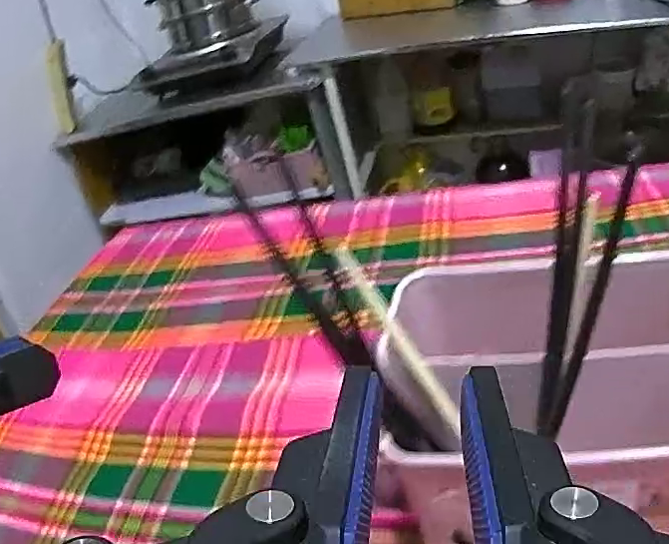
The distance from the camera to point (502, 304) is 30.4 centimeters.
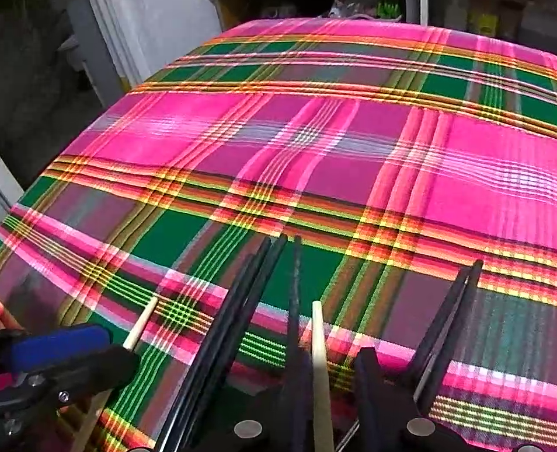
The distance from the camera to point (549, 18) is 85.2 centimeters.
